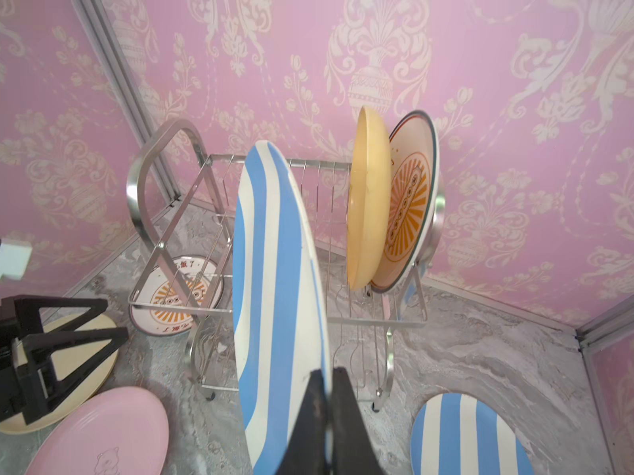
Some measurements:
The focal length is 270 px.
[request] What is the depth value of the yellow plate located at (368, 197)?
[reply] 222mm
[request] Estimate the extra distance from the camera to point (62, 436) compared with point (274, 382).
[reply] 305mm
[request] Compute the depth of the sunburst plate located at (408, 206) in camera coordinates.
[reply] 303mm
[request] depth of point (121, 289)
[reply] 651mm
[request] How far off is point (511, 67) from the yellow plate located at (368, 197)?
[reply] 340mm
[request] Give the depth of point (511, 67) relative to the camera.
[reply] 369mm
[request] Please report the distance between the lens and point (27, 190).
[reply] 565mm
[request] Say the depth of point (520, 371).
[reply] 551mm
